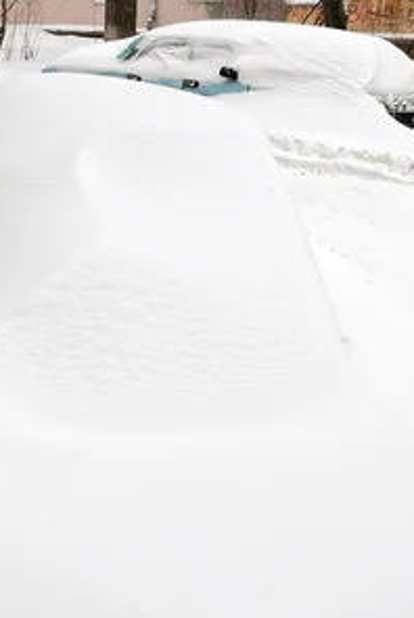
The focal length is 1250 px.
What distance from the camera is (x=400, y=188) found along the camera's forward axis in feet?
26.5

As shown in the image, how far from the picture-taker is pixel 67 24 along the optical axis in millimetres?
30819

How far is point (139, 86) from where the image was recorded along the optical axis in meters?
5.13

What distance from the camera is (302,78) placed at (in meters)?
12.0
